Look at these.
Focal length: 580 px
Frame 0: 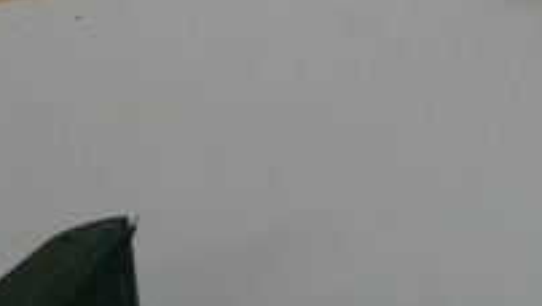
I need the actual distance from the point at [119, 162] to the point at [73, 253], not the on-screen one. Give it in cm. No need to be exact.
19cm

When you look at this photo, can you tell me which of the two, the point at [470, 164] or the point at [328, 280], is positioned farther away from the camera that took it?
The point at [470, 164]

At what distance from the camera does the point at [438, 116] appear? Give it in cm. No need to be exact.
30cm

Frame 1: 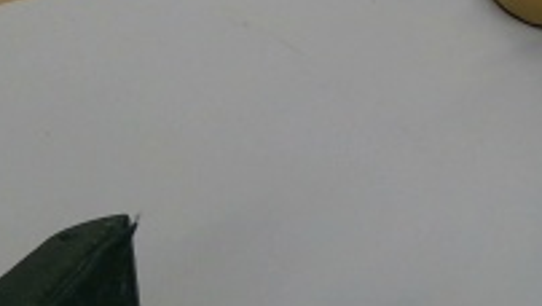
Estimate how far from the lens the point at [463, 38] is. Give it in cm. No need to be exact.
33cm

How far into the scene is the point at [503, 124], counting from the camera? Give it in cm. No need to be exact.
28cm

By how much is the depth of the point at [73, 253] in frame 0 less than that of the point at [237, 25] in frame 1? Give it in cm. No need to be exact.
27cm

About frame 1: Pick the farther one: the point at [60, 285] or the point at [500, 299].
The point at [500, 299]

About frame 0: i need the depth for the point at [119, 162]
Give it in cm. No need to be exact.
27cm

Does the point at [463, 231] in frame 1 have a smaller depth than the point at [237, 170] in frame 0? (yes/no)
Yes

